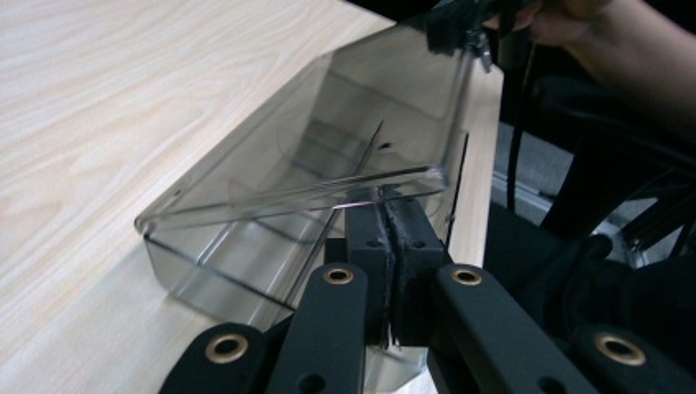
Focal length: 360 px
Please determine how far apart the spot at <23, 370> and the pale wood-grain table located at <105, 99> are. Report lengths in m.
It's about 0.185m.

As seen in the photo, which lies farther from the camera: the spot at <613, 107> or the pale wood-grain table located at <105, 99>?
The spot at <613, 107> lies farther out.

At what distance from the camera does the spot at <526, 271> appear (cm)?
The depth is 38.5cm.

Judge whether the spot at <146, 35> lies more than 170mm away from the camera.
yes

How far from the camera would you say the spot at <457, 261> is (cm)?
23.7cm.

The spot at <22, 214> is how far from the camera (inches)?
Estimated at 7.2in.

